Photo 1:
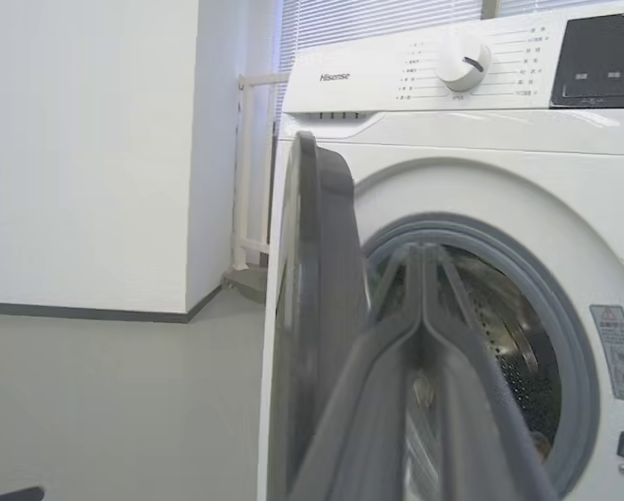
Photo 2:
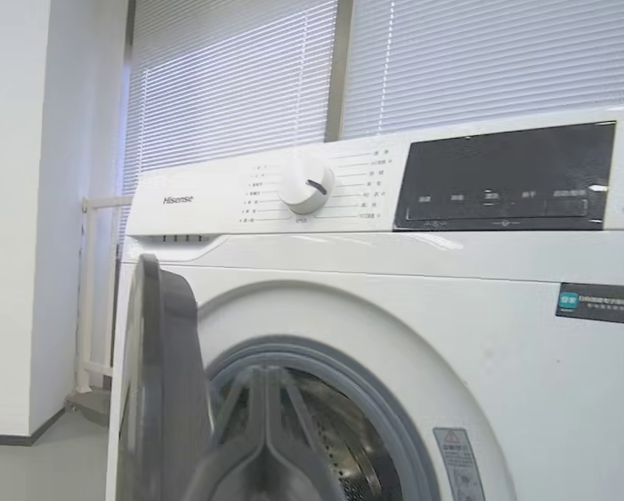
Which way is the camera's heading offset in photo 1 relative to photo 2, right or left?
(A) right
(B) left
B
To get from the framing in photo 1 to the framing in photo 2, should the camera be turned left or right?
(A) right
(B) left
A
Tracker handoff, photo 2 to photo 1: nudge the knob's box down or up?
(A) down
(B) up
B
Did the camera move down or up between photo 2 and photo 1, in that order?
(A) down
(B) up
A
